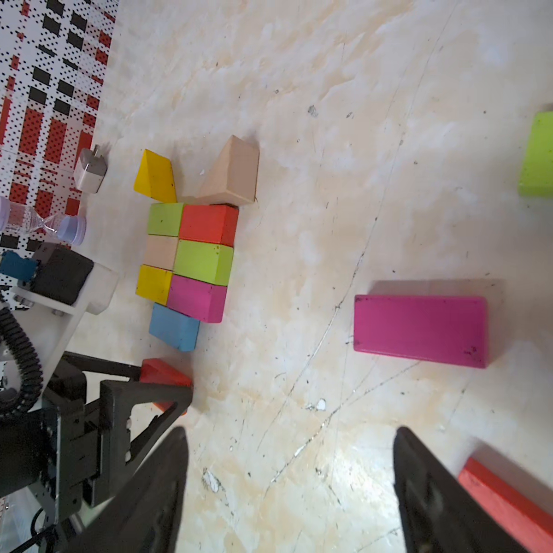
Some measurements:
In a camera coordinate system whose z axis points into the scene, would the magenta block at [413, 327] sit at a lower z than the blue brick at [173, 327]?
Yes
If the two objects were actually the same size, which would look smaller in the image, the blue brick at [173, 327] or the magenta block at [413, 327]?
The blue brick
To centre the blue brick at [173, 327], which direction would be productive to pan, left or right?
Left
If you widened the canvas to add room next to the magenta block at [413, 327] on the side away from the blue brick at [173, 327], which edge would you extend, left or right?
Right
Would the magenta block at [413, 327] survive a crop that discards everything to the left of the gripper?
Yes
